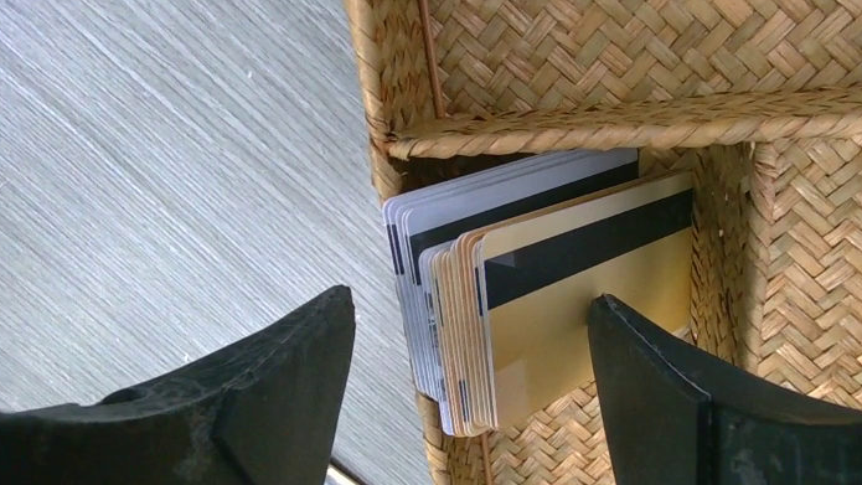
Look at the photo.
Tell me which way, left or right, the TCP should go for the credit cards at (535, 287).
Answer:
Right.
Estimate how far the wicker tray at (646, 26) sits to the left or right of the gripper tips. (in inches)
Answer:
Right: 2.1 in.
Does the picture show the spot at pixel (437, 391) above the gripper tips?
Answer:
No.
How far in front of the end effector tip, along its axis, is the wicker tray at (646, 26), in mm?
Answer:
About 70 mm.
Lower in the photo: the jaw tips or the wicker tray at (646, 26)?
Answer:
The jaw tips.
